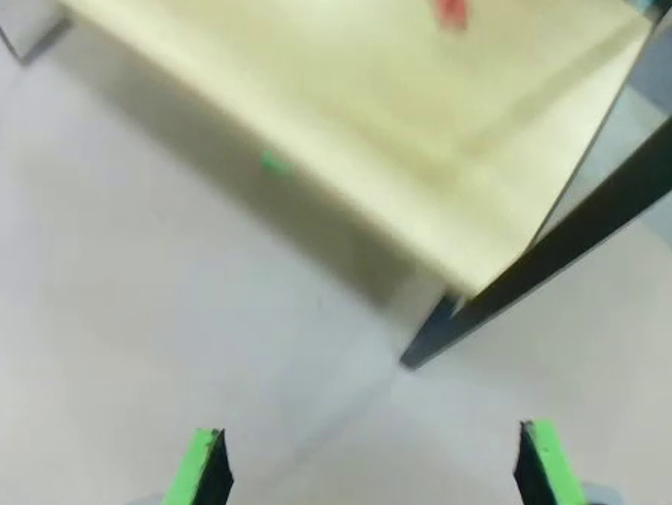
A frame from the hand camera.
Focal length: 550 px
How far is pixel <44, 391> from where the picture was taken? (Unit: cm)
32.6 cm.
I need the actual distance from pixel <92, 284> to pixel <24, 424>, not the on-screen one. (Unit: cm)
11.1 cm.
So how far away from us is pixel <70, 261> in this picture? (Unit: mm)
353 mm.
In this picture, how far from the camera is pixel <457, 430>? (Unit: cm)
33.7 cm.
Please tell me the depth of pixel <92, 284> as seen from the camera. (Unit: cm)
35.0 cm.
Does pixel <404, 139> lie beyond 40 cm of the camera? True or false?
False.
